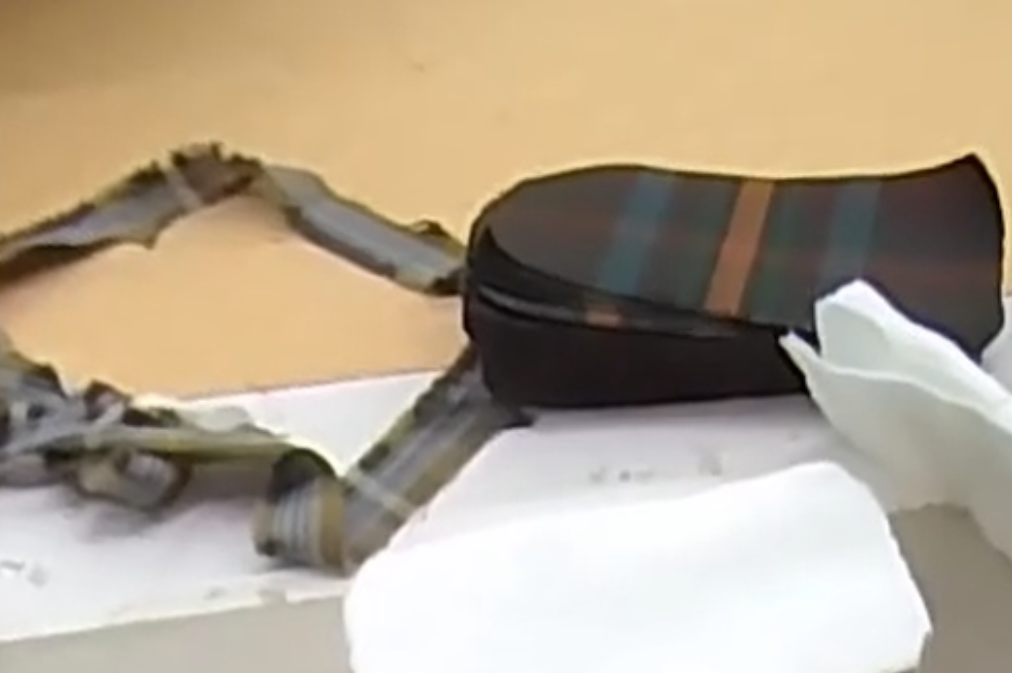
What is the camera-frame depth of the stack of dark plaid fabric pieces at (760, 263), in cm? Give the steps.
Edges: (462, 291), (1004, 273)
True size parallel to the image plane ≈ 18.3 cm
Size in the image = sqrt((1004 - 462)^2 + (291 - 273)^2) = 542 px
Focal length ≈ 1600 px
Distance = focal length * true size / size in the image = 1600 * 18.3 / 542 = 54.0 cm
